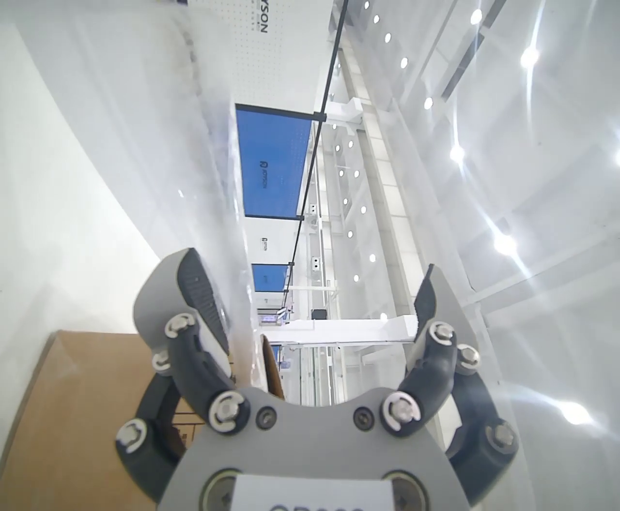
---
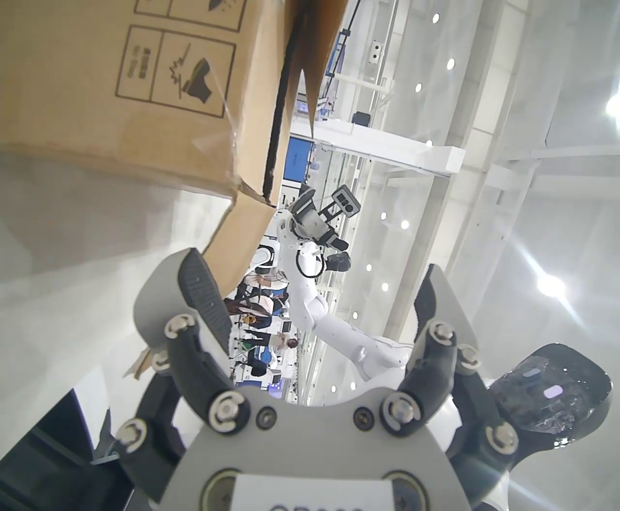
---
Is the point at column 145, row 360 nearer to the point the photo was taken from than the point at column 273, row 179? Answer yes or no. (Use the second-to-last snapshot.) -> yes
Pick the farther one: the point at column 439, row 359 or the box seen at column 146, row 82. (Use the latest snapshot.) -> I'd go with the box seen at column 146, row 82.
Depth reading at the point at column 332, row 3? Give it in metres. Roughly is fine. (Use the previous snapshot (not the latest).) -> Approximately 1.4 m.
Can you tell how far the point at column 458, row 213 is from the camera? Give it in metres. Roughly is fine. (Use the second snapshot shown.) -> Its depth is about 4.6 m.
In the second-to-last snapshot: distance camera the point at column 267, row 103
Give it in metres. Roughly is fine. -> That's 2.0 m.
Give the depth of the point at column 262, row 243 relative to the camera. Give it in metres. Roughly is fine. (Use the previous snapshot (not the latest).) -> It's about 3.7 m away.
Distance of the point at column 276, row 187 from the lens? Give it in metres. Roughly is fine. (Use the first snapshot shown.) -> Estimated at 2.7 m.
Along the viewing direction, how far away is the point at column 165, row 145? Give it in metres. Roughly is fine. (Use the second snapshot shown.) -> The depth is 0.1 m.
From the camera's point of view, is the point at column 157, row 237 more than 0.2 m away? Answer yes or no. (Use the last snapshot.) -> yes
